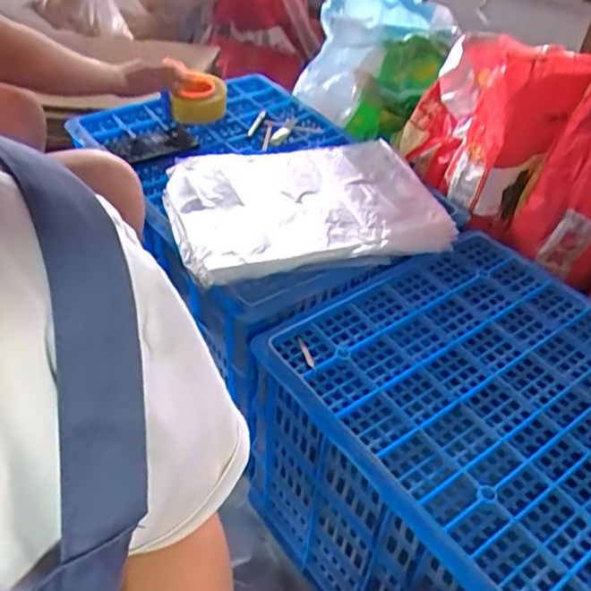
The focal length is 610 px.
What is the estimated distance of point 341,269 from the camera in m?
0.894

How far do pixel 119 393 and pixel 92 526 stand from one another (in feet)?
0.154

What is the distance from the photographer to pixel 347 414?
28.11 inches

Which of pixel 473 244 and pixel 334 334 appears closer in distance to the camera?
pixel 334 334

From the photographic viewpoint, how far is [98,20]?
234.2 cm

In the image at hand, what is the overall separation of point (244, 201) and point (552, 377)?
543mm

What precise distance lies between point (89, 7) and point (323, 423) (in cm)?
227.8

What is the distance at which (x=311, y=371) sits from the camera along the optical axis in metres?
0.754

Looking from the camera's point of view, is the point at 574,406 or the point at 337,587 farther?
the point at 337,587

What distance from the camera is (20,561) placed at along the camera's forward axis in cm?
21.0

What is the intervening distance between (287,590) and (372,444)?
15.76 inches

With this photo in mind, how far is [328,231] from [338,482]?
15.30 inches

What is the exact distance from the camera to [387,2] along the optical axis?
5.250 feet

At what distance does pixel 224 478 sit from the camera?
330mm

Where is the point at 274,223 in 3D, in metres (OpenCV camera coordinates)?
(-0.034, -0.115, 0.970)

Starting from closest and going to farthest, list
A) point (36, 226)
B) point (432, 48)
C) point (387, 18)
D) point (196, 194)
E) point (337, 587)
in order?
1. point (36, 226)
2. point (337, 587)
3. point (196, 194)
4. point (432, 48)
5. point (387, 18)

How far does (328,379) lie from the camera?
2.471ft

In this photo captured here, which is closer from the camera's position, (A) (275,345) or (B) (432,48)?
(A) (275,345)

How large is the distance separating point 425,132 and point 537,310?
0.528 m

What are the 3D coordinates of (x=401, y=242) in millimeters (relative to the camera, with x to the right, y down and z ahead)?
(164, -82, 935)

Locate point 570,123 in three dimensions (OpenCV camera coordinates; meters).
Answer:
(0.389, -0.243, 0.855)

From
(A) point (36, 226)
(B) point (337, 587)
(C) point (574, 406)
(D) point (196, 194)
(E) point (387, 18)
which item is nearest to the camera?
(A) point (36, 226)

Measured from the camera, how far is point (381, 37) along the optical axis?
4.312ft
